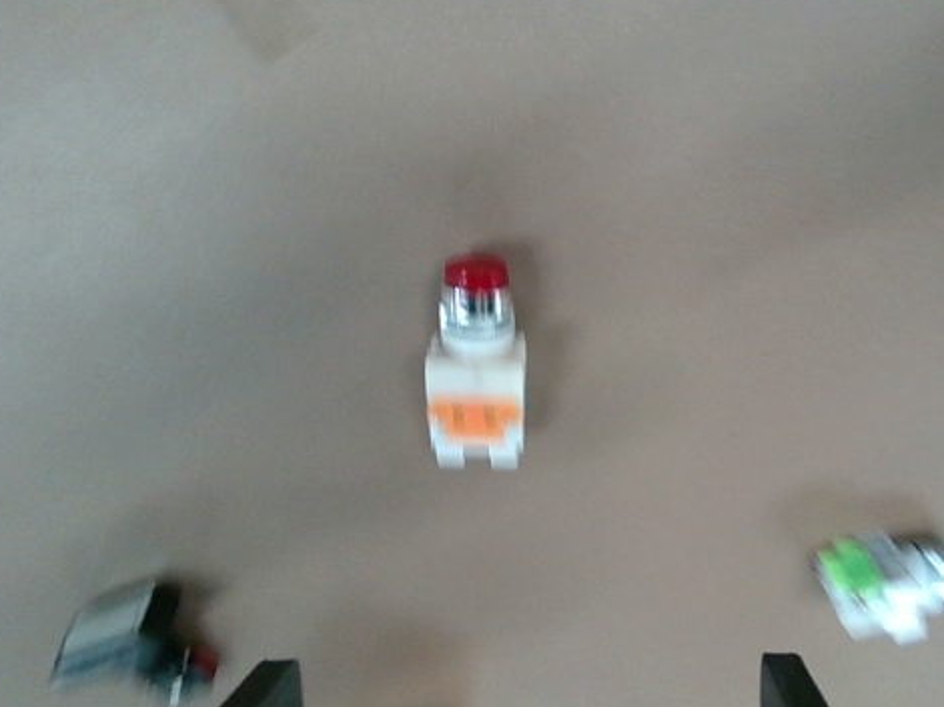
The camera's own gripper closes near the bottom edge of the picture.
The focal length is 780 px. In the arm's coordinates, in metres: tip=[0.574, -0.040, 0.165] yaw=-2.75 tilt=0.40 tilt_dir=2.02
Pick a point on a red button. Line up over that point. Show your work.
Red button: at (478, 365)
Where the gripper would land: (547, 342)
Gap right in the picture ≈ -0.025 m
Gap up in the picture ≈ 0.003 m
Picture right, in the arm's axes = (cos(yaw), sin(yaw)) = (cos(-2.75), sin(-2.75)) = (-0.924, -0.382)
Picture up, in the arm's axes = (-sin(yaw), cos(yaw)) = (0.382, -0.924)
Move = gap right · picture right + gap up · picture up = -0.025 · (-0.924, -0.382) + 0.003 · (0.382, -0.924) = (0.024, 0.007) m
Goal = tip + move = (0.574, -0.040) + (0.024, 0.007) = (0.598, -0.033) m
Distance to move = √(0.024² + 0.007²) = 0.025 m
Lined up before moving (within 0.02 m)? 0.025 ≥ 0.02, so no
